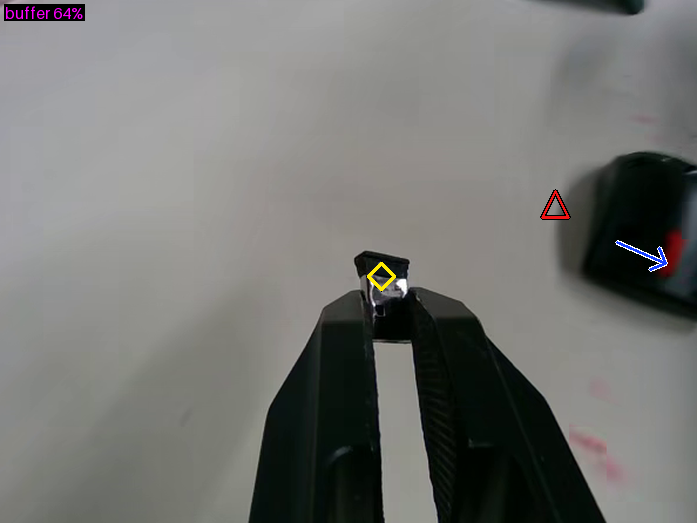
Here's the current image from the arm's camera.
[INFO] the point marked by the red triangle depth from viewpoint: 243 mm
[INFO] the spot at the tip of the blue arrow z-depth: 200 mm
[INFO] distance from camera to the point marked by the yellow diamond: 102 mm
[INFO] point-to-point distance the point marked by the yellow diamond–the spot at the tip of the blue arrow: 163 mm
